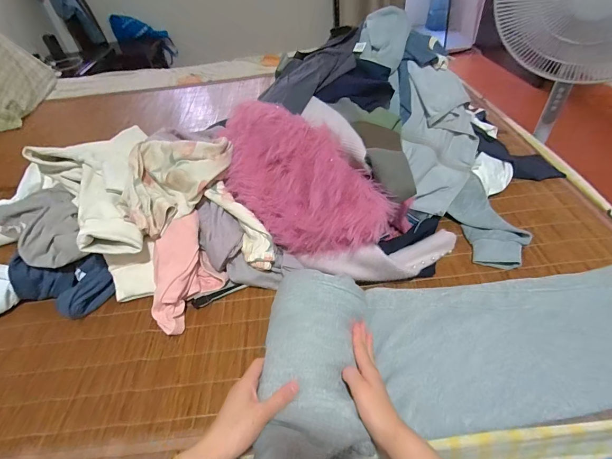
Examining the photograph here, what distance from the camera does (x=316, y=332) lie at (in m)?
0.456

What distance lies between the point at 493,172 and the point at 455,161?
0.087 meters

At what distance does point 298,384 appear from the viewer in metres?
0.410

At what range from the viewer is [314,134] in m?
0.569

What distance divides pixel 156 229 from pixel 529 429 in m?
0.656

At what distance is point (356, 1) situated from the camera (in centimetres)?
216.7

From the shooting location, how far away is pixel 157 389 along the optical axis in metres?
0.515

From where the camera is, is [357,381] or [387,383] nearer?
[357,381]

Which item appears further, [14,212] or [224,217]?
[14,212]

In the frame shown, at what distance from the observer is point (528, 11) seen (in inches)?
29.37

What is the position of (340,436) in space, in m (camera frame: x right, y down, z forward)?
(0.039, 0.235, 0.375)

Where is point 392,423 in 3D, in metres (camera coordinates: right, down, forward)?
(0.099, 0.222, 0.379)

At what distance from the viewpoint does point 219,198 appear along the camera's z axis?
2.068ft

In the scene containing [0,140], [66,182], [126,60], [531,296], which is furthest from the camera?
[126,60]

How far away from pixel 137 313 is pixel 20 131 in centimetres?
114.7

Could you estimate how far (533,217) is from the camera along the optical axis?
0.695 m

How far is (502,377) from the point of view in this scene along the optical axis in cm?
46.3

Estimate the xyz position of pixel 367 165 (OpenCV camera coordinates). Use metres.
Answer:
(0.113, -0.118, 0.611)

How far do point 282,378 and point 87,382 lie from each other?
1.152 feet

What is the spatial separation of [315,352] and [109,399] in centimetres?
34.1

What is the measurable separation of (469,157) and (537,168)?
8.26 inches

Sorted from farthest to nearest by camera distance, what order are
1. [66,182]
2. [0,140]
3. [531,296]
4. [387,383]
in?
1. [0,140]
2. [66,182]
3. [531,296]
4. [387,383]

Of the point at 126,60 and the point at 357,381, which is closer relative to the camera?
the point at 357,381
